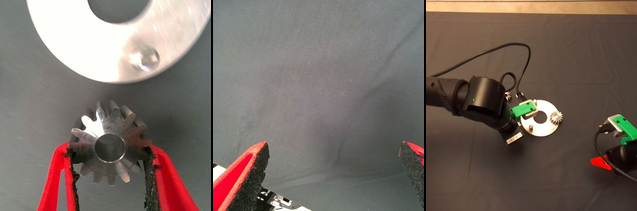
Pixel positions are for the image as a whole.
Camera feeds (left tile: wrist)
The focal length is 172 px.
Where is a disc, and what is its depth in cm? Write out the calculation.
Location: (79, 48)
Endpoints: (43, 41), (195, 41)
Apparent size = 195 - 43 = 152 px
Real size ≈ 11.9 cm
Depth = focal length · real size / apparent size = 172 · 11.9 / 152 = 13.5 cm
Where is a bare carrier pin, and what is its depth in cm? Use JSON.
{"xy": [144, 59], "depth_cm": 13.5}
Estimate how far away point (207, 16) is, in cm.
12.5
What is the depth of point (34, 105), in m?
0.15
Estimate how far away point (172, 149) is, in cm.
15.5
